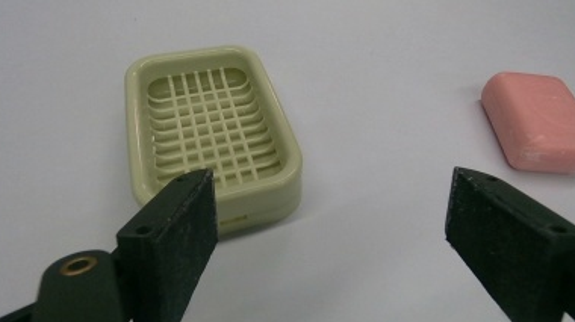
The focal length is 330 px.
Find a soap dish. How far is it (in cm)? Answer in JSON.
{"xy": [208, 121], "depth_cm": 20.3}
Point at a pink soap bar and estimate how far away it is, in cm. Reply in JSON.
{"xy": [553, 142], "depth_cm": 20.2}
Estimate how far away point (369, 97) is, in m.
0.252
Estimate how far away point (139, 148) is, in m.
0.168
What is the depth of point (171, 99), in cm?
21.3
